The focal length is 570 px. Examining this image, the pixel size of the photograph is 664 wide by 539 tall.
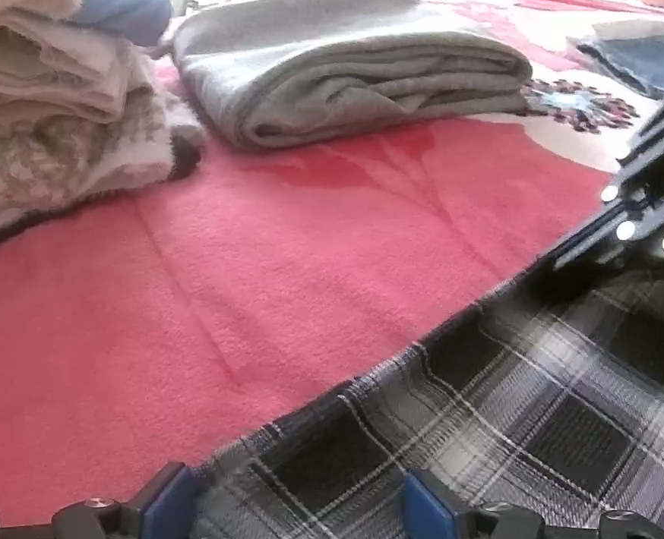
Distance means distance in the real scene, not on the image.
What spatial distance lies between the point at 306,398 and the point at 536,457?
7.3 cm

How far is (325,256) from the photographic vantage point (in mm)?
239

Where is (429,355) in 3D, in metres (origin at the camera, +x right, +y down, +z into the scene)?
(0.031, 0.027, 0.181)

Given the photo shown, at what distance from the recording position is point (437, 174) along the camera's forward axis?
299 millimetres

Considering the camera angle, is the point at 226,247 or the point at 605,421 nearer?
the point at 605,421

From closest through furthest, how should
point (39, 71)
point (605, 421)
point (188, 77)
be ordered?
point (605, 421), point (39, 71), point (188, 77)

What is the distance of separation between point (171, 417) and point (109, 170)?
0.156 metres

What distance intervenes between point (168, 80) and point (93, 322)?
0.910ft

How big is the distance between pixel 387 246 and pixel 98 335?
124mm

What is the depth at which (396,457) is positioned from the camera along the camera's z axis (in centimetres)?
15.1

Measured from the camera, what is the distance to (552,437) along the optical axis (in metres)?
0.155

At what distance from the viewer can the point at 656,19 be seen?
1.779ft

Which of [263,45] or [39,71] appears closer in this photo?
[39,71]

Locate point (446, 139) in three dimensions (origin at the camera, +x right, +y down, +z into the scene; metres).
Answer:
(0.069, -0.080, 0.338)

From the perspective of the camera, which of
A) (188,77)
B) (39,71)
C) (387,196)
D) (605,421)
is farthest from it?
(188,77)

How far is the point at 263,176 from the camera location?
30.3 cm

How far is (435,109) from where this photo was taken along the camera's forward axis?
36.2 cm

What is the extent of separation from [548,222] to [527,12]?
0.516 m

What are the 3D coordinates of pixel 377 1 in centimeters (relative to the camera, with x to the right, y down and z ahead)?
(4.2, -23.7, 46.7)

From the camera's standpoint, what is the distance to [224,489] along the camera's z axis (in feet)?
0.467

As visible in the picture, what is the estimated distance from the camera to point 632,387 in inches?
6.57

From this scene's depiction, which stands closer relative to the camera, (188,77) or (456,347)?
(456,347)

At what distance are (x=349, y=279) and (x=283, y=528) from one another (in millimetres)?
111
